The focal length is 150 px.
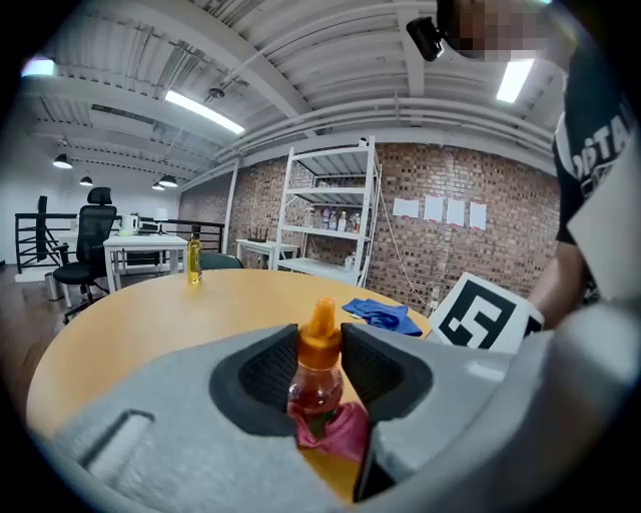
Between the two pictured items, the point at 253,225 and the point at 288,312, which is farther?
the point at 253,225

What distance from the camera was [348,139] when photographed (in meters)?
1.930

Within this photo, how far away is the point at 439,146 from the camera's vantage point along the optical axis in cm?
138.1

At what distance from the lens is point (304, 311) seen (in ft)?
1.411

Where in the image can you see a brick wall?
(471, 249)

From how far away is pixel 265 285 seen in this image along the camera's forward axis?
1.905ft

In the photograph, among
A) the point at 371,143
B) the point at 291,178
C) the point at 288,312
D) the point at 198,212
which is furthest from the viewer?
the point at 198,212

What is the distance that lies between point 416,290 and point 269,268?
6.020 ft

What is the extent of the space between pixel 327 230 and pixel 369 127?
175.4 centimetres

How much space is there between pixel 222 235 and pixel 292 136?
2630mm

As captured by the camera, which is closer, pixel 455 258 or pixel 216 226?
pixel 455 258

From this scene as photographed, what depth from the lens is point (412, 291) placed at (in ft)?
5.384

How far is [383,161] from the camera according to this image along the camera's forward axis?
68.32 inches

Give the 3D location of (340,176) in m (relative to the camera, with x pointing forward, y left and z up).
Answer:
(1.995, -0.296, 1.064)

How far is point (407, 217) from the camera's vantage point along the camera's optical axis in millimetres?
1649

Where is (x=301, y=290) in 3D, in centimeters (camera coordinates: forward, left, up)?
(59.1, 6.8, -15.2)

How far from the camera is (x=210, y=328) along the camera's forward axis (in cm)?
26.9

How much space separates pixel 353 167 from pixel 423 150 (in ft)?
3.150
